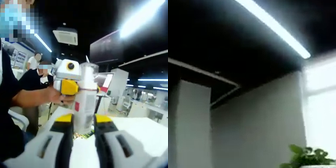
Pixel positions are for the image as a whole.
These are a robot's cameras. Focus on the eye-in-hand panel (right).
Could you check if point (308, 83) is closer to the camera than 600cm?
Yes

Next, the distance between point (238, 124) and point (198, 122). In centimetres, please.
98cm

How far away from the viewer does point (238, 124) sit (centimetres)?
358cm

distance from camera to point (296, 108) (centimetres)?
275cm

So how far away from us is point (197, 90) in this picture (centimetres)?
316cm

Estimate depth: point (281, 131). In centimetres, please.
279cm

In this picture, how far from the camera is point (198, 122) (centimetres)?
292cm

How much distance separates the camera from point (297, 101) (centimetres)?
278cm

